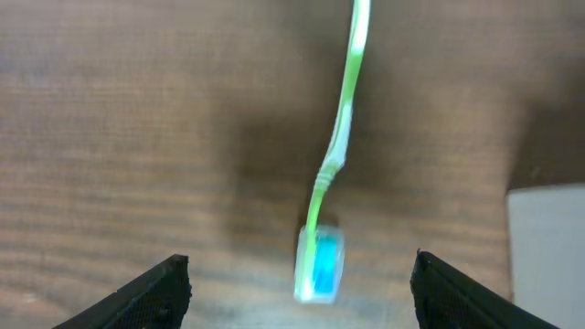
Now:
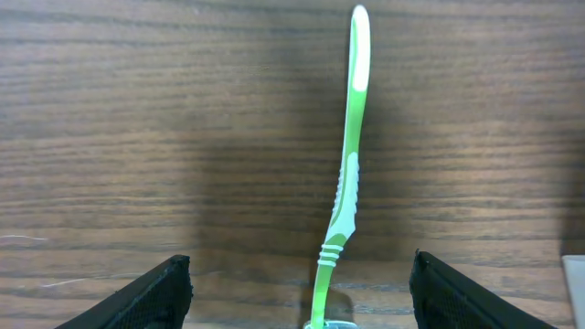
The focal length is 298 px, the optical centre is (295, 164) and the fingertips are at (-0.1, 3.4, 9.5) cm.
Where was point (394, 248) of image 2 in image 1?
[376, 179]
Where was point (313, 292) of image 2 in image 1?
[309, 208]
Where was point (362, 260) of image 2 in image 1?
[349, 188]
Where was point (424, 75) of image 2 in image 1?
[413, 45]
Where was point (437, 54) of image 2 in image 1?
[425, 24]
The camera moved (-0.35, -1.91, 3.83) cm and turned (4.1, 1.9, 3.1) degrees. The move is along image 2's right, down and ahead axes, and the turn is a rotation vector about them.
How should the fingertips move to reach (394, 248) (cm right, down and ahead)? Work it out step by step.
Match in image 1: (376, 179)
Lens distortion: small
Corrected for the turn = (376, 179) rotated by (-4.1, -1.9, -3.1) degrees = (367, 196)
Disparity in y = 196 - 248 = -52 px
Pixels from centre = 196 - 164 = 32 px
Depth = (focal length * move down - pixels from centre * move ahead) / disparity = (298 * (-1.91) - 32 * 3.83) / (-52) = (-569.18 - 122.56) / (-52) = -691.74 / (-52) = 13.3 cm
Right of the camera = (x - centre x) * depth / focal length = (394 - 295) * 13.3 / 298 = 4.4 cm
Down from the camera = (y - centre y) * depth / focal length = (248 - 164) * 13.3 / 298 = 3.7 cm
Offset = (right, down, depth) - fingertips = (4.4, 3.7, 13.3) - (-0.1, 3.4, 9.5) = (4.5, 0.3, 3.8) cm
Is that point where the fingertips would close? no
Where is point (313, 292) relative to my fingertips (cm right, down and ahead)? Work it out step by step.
Match in image 1: (309, 208)
Lens distortion: small
Corrected for the turn = (309, 208) rotated by (-4.1, -1.9, -3.1) degrees = (302, 229)
Disparity in y = 229 - 292 = -63 px
Pixels from centre = 229 - 164 = 65 px
Depth = (focal length * move down - pixels from centre * move ahead) / disparity = (298 * (-1.91) - 65 * 3.83) / (-63) = (-569.18 - 248.95) / (-63) = -818.13 / (-63) = 13.0 cm
Right of the camera = (x - centre x) * depth / focal length = (313 - 295) * 13.0 / 298 = 0.8 cm
Down from the camera = (y - centre y) * depth / focal length = (292 - 164) * 13.0 / 298 = 5.6 cm
Offset = (right, down, depth) - fingertips = (0.8, 5.6, 13.0) - (-0.1, 3.4, 9.5) = (0.9, 2.2, 3.5) cm
Is that point where the fingertips would close? no
